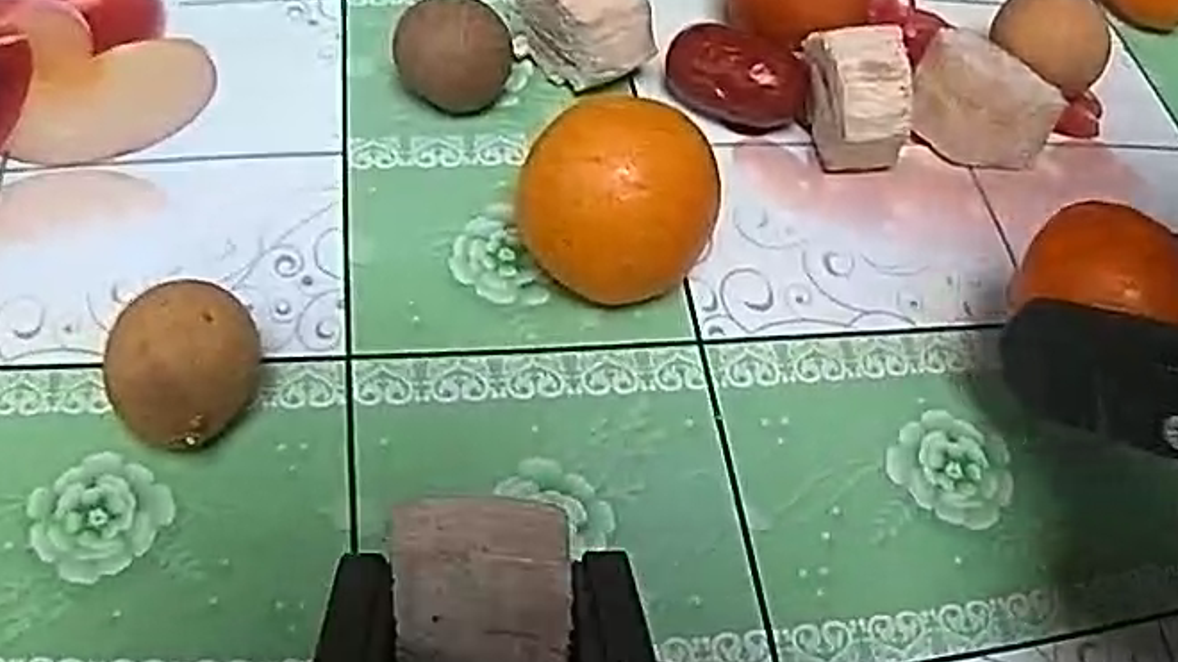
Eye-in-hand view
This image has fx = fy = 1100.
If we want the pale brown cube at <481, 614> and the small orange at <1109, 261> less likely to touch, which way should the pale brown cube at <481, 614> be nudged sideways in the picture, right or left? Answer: left
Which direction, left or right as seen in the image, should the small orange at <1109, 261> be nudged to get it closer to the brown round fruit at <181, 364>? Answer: left
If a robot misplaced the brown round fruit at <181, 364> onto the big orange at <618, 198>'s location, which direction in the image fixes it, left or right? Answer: left
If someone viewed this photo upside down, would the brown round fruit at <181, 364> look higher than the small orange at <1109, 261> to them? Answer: yes
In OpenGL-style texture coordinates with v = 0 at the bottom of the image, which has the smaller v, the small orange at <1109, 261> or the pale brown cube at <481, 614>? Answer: the pale brown cube
